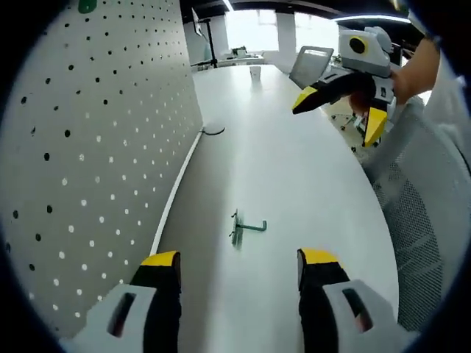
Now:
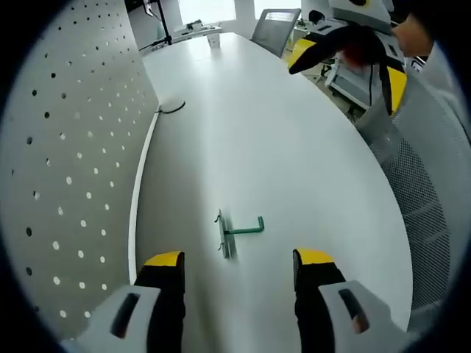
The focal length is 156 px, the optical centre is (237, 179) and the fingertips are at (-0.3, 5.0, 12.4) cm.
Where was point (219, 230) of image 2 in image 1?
[233, 223]
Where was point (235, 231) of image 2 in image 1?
[245, 226]
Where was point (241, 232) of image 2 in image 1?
[248, 228]
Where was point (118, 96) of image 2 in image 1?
[164, 106]
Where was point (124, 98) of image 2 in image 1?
[170, 109]
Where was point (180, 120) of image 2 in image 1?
[219, 143]
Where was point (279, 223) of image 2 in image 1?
[279, 227]
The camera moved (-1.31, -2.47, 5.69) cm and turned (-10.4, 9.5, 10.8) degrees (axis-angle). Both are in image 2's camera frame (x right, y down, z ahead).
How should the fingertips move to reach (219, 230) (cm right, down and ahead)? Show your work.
Same point in image 1: (233, 223)
Lens distortion: small
Without the rotation = (233, 223) rotated by (10.4, -9.5, -10.8) degrees = (213, 196)
Parallax in y = 196 - 230 = -34 px
Pixels from centre = 196 - 179 = 17 px
Depth = (focal length · move down - pixels from centre · move ahead) / parallax = (156 · (-2.47) - 17 · 5.69) / (-34) = (-385.32 - 96.73) / (-34) = -482.05 / (-34) = 14.2 cm
Right of the camera ≈ -1.7 cm
Down from the camera ≈ 4.8 cm
Offset = (right, down, depth) - fingertips = (-1.7, 4.8, 14.2) - (-0.3, 5.0, 12.4) = (-1.4, -0.2, 1.8) cm
Between the fingers? no
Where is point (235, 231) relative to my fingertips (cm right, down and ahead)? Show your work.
Same point in image 1: (245, 226)
Lens distortion: small
Without the rotation = (245, 226) rotated by (10.4, -9.5, -10.8) degrees = (225, 197)
Parallax in y = 197 - 231 = -34 px
Pixels from centre = 197 - 179 = 18 px
Depth = (focal length · move down - pixels from centre · move ahead) / parallax = (156 · (-2.47) - 18 · 5.69) / (-34) = (-385.32 - 102.42) / (-34) = -487.74 / (-34) = 14.3 cm
Right of the camera = (x - centre x) · depth / focal length = (235 - 237) · 14.3 / 156 = -0.2 cm
Down from the camera = (y - centre y) · depth / focal length = (231 - 179) · 14.3 / 156 = 4.8 cm
Offset = (right, down, depth) - fingertips = (-0.2, 4.8, 14.3) - (-0.3, 5.0, 12.4) = (0.1, -0.2, 1.9) cm
Between the fingers? no
